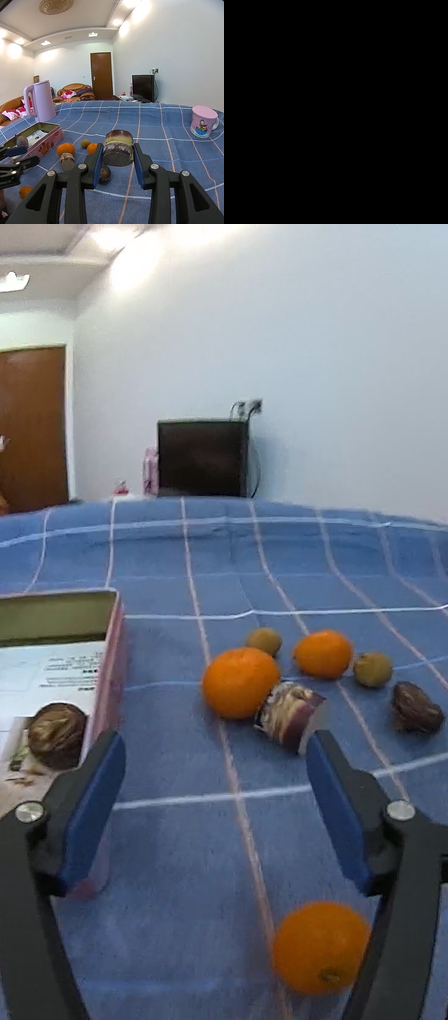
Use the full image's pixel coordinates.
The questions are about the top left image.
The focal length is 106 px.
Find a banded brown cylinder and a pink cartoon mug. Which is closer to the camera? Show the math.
Banded brown cylinder: pixel (118, 146), depth ≈ 9.8 cm
Pink cartoon mug: pixel (203, 123), depth ≈ 24.9 cm
Comparison: 9.8 < 24.9
Answer: banded brown cylinder
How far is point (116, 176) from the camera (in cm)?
18.2
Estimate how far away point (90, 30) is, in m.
2.609
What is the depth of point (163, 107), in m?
0.406
